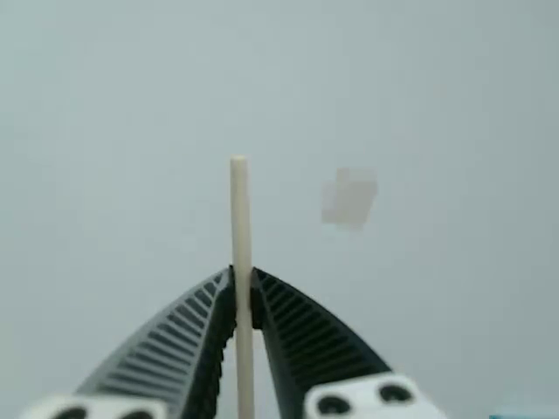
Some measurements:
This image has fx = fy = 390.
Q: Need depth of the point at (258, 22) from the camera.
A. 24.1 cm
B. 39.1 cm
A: B.
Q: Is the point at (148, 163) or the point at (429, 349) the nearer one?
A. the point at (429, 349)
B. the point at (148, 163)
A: B.
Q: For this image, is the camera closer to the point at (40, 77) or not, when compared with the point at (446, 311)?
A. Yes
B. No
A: A.
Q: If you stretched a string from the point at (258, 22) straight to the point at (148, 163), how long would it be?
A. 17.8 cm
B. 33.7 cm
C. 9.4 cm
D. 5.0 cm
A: A.
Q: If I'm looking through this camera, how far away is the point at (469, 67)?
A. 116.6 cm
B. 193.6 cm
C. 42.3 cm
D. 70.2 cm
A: C.
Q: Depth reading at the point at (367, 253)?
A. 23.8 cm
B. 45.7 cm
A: B.
